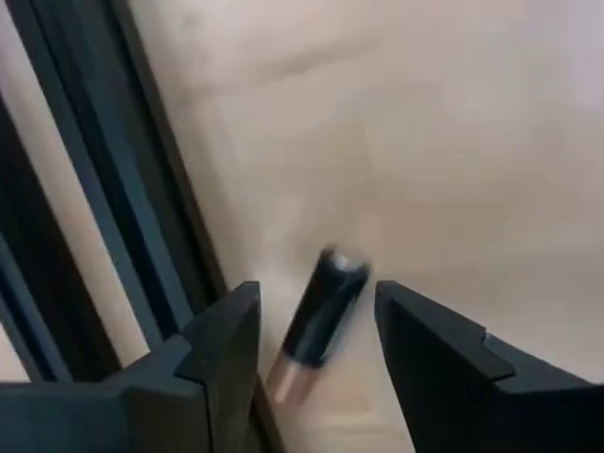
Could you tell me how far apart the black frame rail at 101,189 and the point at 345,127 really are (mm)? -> 69
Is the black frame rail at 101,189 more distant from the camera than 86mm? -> yes
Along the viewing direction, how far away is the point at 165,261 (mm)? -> 112
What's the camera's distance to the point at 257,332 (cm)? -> 9.3
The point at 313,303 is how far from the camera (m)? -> 0.113
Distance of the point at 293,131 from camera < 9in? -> yes
